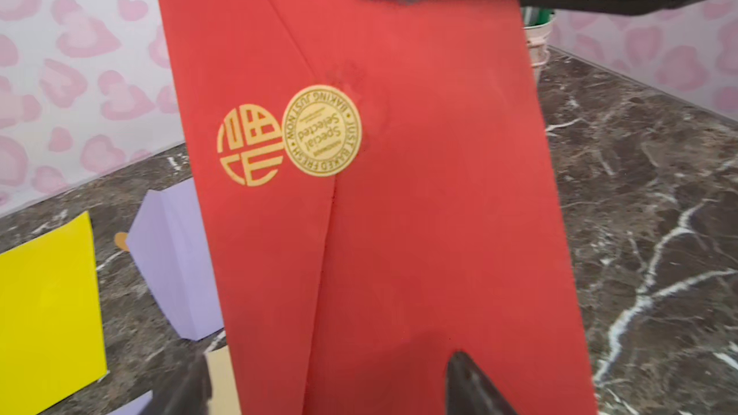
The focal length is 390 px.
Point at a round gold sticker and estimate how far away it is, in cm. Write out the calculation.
Position in the image: (322, 127)
Opposite edges: (322, 85), (322, 175)
Size in the image = 175 - 85 = 90 px
Actual size: about 2.6 cm
Distance = focal length * actual size / size in the image = 390 * 2.6 / 90 = 11.3 cm
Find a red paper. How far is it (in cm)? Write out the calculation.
Position in the image: (391, 263)
Opposite edges: (199, 193), (543, 126)
Size in the image = sqrt((543 - 199)^2 + (193 - 126)^2) = 350 px
Actual size: about 10.3 cm
Distance = focal length * actual size / size in the image = 390 * 10.3 / 350 = 11.5 cm
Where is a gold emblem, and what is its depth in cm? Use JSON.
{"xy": [250, 127], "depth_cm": 12.3}
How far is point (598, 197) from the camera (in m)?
0.422
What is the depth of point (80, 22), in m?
0.476
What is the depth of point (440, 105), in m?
0.106
